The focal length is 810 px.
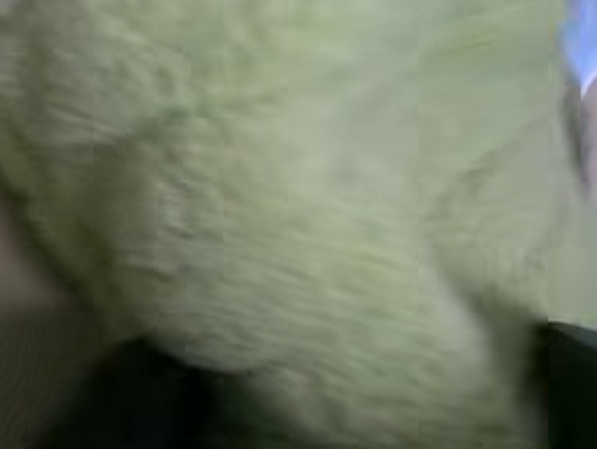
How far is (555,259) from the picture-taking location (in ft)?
0.350

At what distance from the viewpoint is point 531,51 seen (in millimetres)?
110

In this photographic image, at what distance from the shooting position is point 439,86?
0.090 metres

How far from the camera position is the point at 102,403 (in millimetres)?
69

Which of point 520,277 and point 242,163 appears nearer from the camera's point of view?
point 242,163

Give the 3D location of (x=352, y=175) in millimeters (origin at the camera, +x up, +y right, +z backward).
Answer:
(4, 5, -74)

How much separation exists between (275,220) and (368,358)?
0.052 ft

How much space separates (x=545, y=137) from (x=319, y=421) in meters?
0.060

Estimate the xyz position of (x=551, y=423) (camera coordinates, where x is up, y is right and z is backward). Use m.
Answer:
(-0.022, 0.028, -0.086)

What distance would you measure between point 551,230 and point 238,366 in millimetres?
54

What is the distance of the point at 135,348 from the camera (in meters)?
0.076

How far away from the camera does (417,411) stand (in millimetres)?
75

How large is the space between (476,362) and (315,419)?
1.7 centimetres

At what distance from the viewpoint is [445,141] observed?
9.0cm

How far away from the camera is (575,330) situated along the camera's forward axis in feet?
0.303

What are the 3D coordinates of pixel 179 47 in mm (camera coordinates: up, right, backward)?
(15, -10, -67)

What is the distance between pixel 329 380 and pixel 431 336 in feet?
0.035

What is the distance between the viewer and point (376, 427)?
0.243ft

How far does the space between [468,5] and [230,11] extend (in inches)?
1.45
